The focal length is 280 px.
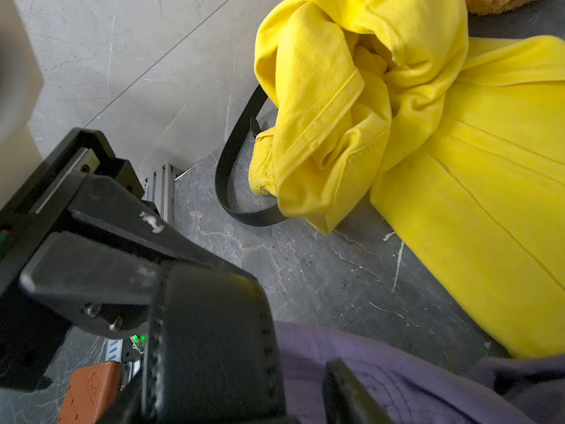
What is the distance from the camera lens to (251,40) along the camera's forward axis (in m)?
0.531

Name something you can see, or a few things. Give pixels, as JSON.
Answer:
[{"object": "black belt", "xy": [213, 340]}]

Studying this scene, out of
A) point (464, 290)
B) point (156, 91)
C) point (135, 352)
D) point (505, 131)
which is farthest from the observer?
point (156, 91)

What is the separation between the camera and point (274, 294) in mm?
342

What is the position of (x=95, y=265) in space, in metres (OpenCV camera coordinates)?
(-0.067, 0.018, 0.090)

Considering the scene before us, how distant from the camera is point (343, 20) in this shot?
312 mm

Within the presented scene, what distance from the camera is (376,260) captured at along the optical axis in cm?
31.1

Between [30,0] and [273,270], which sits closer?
[273,270]

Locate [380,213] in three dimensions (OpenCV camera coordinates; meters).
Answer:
(0.109, 0.002, 0.331)

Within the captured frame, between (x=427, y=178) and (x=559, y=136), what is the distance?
11.0 centimetres

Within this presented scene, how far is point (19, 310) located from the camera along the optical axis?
0.274 feet

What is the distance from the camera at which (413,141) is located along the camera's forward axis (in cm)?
33.3

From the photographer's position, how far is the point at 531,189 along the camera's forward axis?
0.279 m

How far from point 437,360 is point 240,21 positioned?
1.811 feet

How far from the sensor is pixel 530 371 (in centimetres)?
20.6

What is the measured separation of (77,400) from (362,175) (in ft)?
1.554

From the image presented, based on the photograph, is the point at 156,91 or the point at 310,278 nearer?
the point at 310,278

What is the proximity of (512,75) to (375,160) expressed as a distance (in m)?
0.178
